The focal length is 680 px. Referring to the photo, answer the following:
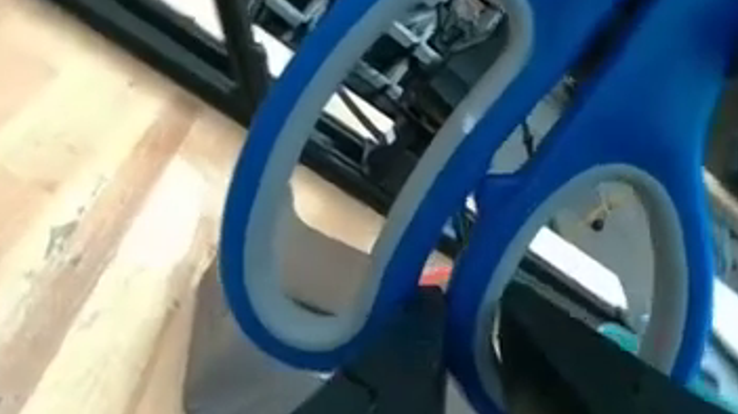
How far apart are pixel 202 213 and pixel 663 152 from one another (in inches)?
15.92

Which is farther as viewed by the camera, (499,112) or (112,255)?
(112,255)

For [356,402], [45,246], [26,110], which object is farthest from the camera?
[26,110]

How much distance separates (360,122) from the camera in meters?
0.61

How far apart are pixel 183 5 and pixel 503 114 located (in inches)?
21.99

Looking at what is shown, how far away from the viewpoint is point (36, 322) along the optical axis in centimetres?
34.4

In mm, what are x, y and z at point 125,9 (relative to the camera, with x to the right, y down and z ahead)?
(-195, -159, 551)

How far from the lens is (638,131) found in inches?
4.05

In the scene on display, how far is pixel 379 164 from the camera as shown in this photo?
0.60m

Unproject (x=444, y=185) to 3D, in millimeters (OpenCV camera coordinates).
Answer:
(11, -3, 98)

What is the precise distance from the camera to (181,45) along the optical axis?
0.56 metres

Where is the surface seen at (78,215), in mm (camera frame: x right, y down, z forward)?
(-169, 5, 405)

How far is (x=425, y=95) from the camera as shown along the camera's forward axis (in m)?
0.55

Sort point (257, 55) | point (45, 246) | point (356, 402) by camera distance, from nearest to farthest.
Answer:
point (356, 402) → point (45, 246) → point (257, 55)

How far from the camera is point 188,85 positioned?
559 millimetres

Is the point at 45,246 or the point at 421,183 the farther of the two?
the point at 45,246

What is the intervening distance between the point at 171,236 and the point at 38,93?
0.13 meters

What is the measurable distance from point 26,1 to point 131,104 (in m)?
0.11

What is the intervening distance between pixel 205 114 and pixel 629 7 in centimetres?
48.6

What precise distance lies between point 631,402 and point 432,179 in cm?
4.4

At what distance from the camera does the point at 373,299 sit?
101 millimetres

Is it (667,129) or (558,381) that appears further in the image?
(667,129)

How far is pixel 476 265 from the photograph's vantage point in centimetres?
9.8
